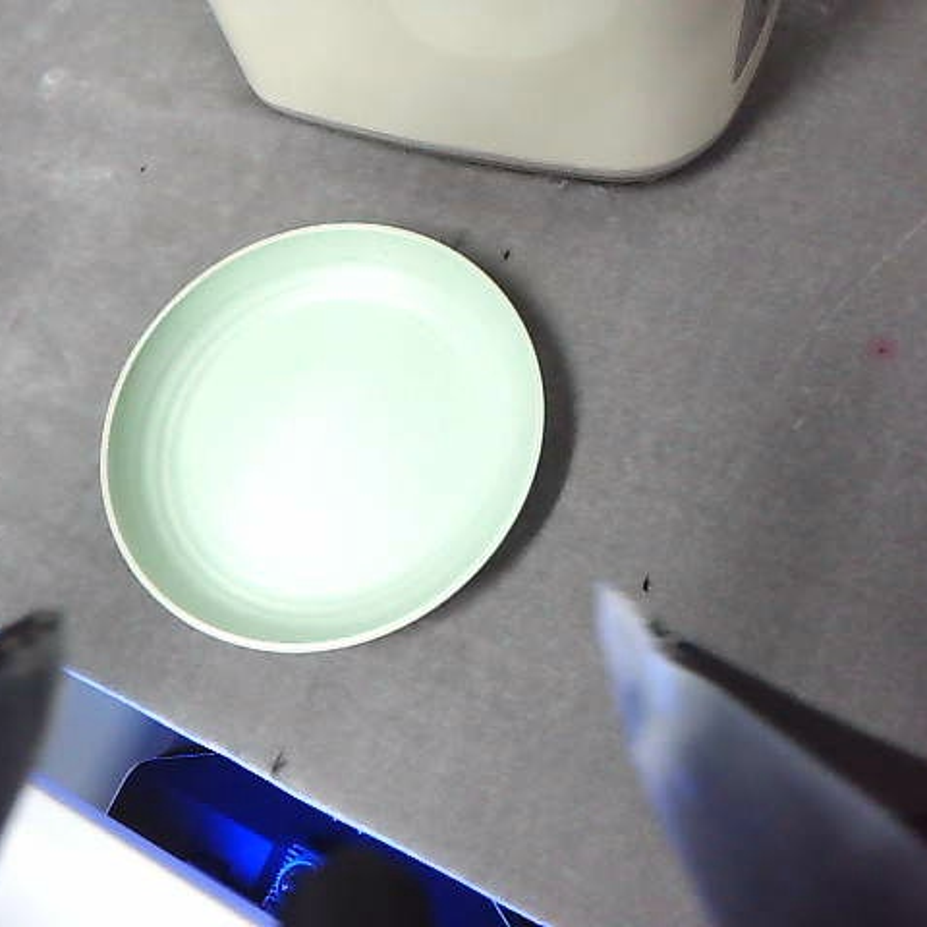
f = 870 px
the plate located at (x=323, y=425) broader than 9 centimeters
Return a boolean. true
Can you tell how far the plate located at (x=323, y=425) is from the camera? 39.5 centimeters
